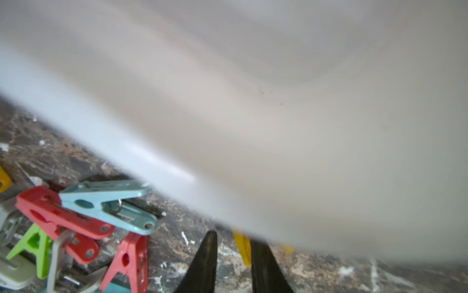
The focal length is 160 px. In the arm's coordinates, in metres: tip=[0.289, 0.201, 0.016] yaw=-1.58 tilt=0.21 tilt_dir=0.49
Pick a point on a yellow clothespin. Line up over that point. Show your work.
Yellow clothespin: at (243, 250)
Spot straight below the gripper: (234, 239)
Offset right in the image ≈ 0.005 m
Offset up in the image ≈ -0.002 m
Image right, in the arm's axes = (cos(yaw), sin(yaw)) = (cos(-1.58), sin(-1.58)) = (-0.009, -1.000)
Image up, in the arm's axes = (-sin(yaw), cos(yaw)) = (1.000, -0.009)
Move = offset right × image right + offset up × image up = 0.005 × (-0.009, -1.000) + (-0.002) × (1.000, -0.009) = (-0.002, -0.005) m
Goal = tip + move = (0.289, 0.201) + (-0.002, -0.005) = (0.287, 0.196) m
Distance to move = √((-0.002)² + (-0.005)²) = 0.005 m
Lined up before the move (within 0.02 m)? 0.005 < 0.02, so yes
